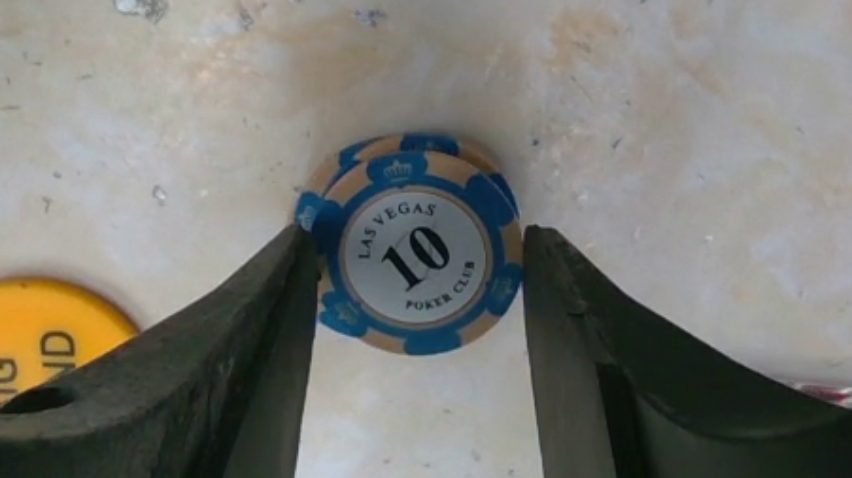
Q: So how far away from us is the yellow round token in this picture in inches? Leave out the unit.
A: 6.6
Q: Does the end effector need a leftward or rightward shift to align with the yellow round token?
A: left
